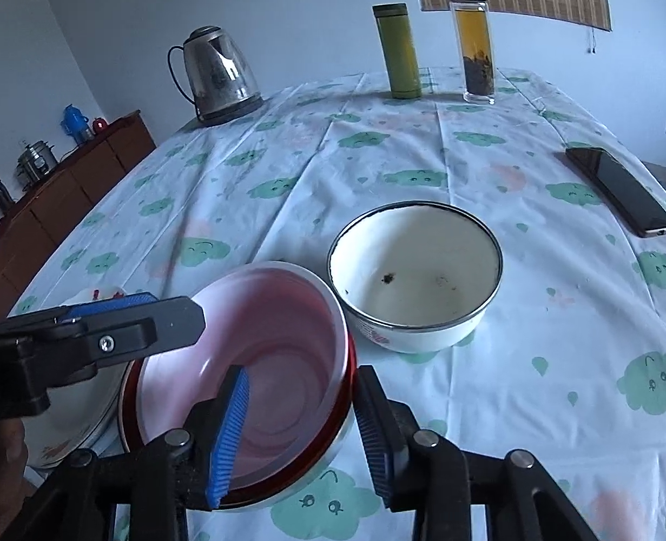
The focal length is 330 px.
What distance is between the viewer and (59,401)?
20.9 cm

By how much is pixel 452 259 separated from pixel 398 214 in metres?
0.049

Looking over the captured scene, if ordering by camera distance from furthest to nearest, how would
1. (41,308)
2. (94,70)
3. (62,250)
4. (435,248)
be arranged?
(94,70), (62,250), (41,308), (435,248)

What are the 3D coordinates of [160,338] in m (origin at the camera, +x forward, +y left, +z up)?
(0.105, 0.061, -0.024)

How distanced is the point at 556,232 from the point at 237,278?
0.261 m

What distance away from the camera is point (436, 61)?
5.082 feet

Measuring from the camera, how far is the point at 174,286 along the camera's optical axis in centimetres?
29.1

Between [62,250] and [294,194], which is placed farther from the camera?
[62,250]

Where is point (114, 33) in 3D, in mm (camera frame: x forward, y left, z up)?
(1588, 1539, 1816)

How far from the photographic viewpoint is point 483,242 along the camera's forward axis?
0.193 meters

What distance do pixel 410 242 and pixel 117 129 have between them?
2.576 meters

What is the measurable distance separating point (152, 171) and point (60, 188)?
5.509ft

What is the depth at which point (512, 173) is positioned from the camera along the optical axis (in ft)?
1.031

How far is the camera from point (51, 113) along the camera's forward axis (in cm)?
165.6

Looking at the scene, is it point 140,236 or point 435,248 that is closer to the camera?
point 435,248

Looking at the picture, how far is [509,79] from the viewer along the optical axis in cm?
58.1

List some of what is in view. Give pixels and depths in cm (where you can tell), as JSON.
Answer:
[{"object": "pink bowl", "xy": [250, 348], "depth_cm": 19.0}, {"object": "white enamel bowl", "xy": [416, 278], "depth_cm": 24.2}, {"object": "dark phone", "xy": [621, 191]}]

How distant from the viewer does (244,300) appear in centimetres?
18.3
